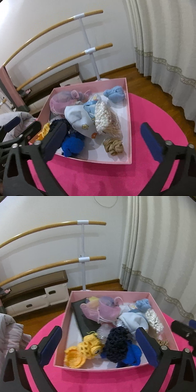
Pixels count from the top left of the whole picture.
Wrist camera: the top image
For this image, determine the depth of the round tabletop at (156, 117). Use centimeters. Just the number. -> 21.2
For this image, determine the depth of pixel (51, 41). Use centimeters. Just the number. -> 107.0
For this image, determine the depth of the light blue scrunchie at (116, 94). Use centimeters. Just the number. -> 26.3
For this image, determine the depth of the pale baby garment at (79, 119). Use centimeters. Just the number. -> 19.4
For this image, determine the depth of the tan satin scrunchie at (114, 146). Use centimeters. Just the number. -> 17.1
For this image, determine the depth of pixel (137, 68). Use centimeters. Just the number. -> 156.2
